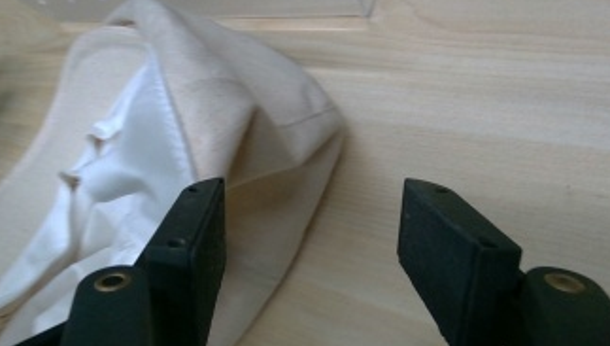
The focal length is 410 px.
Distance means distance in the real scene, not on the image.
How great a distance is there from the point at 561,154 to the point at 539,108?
0.069 feet

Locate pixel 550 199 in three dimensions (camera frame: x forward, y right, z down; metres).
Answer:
(0.161, 0.093, 0.010)

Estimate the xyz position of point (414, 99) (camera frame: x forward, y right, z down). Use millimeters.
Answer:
(196, 51, -34)

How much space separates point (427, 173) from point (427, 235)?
100mm

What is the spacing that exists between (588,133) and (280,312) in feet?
0.48

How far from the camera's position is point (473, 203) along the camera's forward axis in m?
0.17

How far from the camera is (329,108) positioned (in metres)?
0.19

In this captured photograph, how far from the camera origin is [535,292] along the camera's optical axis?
0.07 metres

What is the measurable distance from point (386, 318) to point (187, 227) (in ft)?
0.40

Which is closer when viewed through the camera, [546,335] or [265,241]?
[546,335]

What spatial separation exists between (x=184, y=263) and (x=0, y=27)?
470 mm

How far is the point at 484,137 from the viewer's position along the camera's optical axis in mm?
178

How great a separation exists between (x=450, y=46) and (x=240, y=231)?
0.13 m

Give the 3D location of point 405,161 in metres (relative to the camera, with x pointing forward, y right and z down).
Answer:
(0.188, 0.045, -0.005)

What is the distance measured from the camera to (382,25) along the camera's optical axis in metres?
0.21

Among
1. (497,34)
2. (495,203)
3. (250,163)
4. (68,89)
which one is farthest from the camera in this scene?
(68,89)

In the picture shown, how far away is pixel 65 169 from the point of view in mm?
282

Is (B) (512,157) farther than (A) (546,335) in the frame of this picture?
Yes

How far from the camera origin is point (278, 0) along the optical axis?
8.98 inches

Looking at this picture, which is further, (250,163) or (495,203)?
(495,203)

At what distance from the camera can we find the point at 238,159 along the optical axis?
0.14m

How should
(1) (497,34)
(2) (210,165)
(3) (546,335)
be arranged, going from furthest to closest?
(1) (497,34)
(2) (210,165)
(3) (546,335)

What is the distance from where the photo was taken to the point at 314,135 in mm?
177
